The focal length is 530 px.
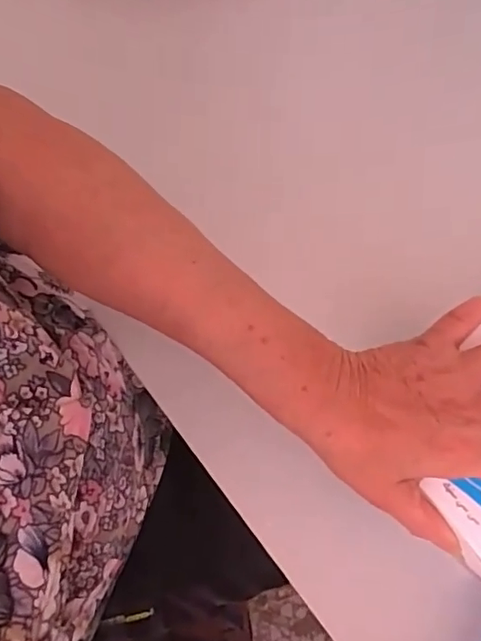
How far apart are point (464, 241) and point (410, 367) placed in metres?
0.459

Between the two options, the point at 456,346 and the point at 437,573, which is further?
the point at 437,573

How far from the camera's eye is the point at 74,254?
10.35 inches

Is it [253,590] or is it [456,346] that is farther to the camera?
[253,590]

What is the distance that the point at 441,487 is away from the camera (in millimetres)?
304

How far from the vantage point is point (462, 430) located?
274 mm

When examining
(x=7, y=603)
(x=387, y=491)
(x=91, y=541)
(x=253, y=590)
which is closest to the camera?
(x=7, y=603)

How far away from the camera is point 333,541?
0.372 m

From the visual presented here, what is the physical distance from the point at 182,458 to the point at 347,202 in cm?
41.3

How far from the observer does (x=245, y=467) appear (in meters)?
0.374

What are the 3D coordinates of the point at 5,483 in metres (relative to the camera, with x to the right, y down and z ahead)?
(-0.113, 0.079, 0.255)

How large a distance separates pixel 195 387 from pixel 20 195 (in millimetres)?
193

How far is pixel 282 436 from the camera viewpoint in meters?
0.381

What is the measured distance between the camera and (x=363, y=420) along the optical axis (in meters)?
0.273

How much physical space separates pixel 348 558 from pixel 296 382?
0.567ft

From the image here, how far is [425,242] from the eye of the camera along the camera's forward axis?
27.71 inches

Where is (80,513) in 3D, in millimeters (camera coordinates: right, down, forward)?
(-102, 123, 338)

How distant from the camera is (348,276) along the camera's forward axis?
29.79 inches

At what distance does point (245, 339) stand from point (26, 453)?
12.6cm

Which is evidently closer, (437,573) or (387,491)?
(387,491)

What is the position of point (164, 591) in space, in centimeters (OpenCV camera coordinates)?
(-6.2, 22.1, 43.2)

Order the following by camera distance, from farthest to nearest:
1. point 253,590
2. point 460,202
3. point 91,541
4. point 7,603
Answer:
point 460,202, point 253,590, point 91,541, point 7,603

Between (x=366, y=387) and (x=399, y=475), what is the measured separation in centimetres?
4.9
